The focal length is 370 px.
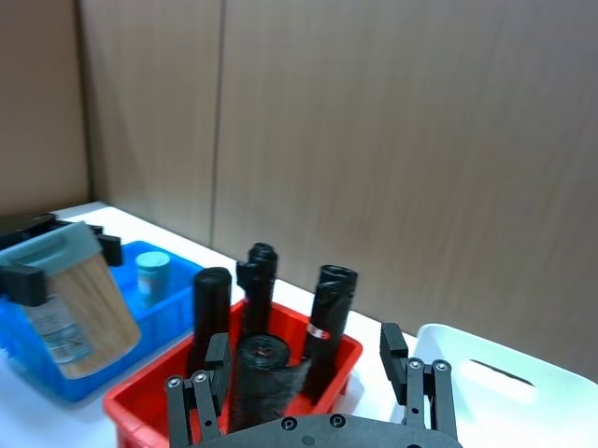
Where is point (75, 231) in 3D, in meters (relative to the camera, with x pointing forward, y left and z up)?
(0.201, 0.122, -0.004)

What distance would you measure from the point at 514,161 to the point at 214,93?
50.4 centimetres

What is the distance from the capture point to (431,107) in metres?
0.501

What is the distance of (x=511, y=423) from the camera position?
0.425 meters

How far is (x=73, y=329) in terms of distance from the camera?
0.196m

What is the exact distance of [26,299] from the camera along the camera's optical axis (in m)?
0.176

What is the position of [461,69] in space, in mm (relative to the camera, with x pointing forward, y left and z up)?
(471, -211, 201)

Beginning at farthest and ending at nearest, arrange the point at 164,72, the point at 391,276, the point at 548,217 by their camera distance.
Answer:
1. the point at 164,72
2. the point at 391,276
3. the point at 548,217

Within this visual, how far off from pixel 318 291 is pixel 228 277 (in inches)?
4.09

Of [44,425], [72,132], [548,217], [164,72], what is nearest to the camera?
[44,425]

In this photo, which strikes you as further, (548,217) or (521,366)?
(548,217)

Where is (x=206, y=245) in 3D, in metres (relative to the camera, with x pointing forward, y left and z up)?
(0.794, 0.195, -0.044)

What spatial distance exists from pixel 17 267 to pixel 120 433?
0.239 metres

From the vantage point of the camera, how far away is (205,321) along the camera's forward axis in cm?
38.0

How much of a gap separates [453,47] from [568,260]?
312mm

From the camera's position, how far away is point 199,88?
2.259ft

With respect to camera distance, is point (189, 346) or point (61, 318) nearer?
point (61, 318)

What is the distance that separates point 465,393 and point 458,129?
1.108 feet

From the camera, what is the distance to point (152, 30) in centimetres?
70.3

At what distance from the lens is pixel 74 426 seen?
15.06 inches

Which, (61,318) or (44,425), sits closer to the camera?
(61,318)

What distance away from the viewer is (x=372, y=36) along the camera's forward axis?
0.516 meters

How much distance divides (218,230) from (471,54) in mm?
540
